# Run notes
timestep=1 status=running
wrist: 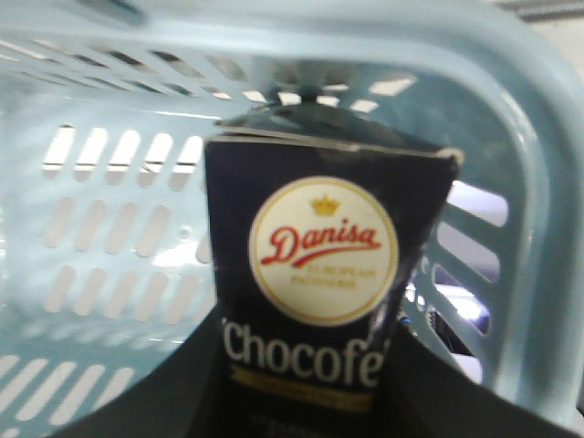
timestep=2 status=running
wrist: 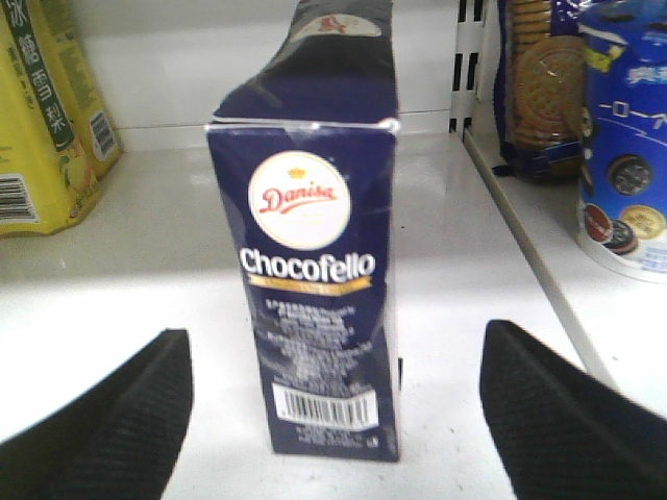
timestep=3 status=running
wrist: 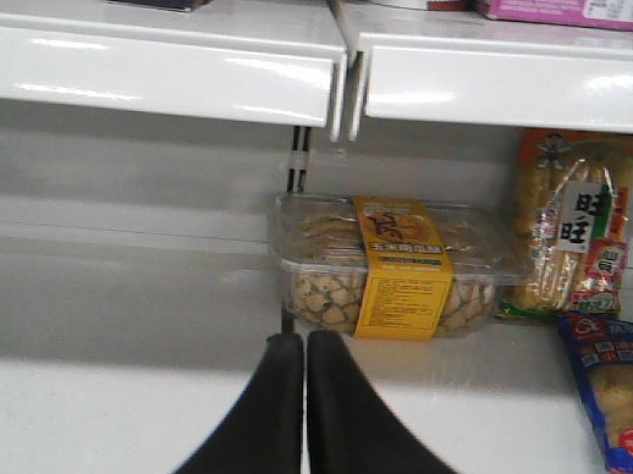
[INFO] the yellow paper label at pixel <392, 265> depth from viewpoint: 20.8 inches
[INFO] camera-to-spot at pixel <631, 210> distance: 25.2 inches
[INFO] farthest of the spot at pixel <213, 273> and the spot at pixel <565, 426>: The spot at pixel <213, 273>
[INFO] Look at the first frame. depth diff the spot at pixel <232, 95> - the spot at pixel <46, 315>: -3.1 inches
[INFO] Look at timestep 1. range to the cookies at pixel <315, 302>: 2.8 inches
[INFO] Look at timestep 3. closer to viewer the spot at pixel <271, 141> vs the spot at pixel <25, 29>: The spot at pixel <25, 29>
